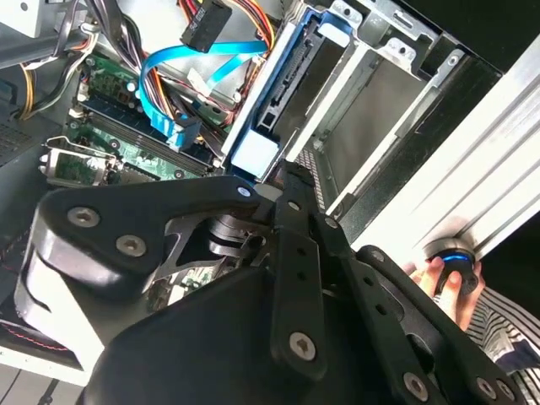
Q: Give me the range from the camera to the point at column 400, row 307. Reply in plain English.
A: In this image, the depth of the point at column 400, row 307 is roughly 4.1 in.
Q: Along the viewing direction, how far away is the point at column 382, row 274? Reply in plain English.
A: From where the picture was taken, the point at column 382, row 274 is about 4.4 in away.
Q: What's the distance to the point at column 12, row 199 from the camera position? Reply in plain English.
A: The scene depth at the point at column 12, row 199 is 12.7 in.
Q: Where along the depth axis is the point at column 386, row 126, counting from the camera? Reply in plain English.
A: The point at column 386, row 126 sits 9.6 in from the camera.
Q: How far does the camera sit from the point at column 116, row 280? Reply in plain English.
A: The distance between the lens and the point at column 116, row 280 is 2.6 in.
